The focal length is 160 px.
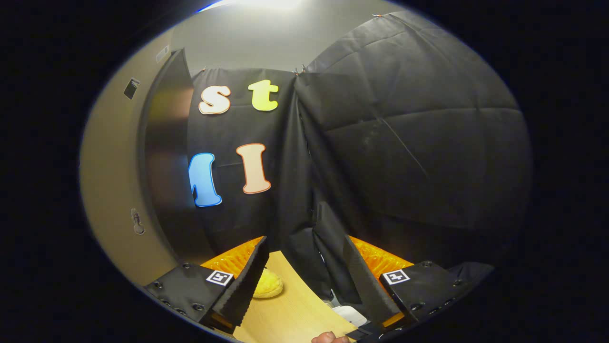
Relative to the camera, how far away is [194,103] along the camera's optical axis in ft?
1.918

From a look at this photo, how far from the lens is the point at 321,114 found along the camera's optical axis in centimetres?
71.8

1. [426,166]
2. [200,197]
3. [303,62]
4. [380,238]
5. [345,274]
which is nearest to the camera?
[426,166]

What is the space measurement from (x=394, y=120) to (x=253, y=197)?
800 millimetres

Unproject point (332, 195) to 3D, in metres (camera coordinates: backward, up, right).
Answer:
(-0.784, -0.119, 0.144)

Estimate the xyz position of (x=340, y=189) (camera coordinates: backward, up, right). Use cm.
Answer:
(-71.0, -7.7, 16.8)

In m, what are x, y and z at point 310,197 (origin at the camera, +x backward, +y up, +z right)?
(-0.935, -0.158, 0.034)

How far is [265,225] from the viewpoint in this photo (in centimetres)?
87.2

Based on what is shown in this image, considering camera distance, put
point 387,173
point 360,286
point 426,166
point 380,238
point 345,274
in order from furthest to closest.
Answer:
point 345,274
point 380,238
point 387,173
point 426,166
point 360,286

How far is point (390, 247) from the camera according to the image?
1.555ft

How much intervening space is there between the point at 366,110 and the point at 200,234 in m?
0.799

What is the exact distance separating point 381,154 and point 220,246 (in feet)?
3.145

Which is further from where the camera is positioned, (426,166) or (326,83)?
(326,83)

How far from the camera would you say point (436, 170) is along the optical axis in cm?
30.0

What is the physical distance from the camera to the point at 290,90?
3.098 feet

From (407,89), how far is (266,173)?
2.718 feet

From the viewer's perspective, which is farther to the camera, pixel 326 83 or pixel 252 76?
pixel 252 76

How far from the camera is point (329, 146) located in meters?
0.717

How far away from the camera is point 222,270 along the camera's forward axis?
0.074 meters

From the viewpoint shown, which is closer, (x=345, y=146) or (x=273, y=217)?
(x=345, y=146)

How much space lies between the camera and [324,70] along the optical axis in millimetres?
646

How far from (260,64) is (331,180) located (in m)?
1.088

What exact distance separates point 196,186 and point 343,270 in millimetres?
1006
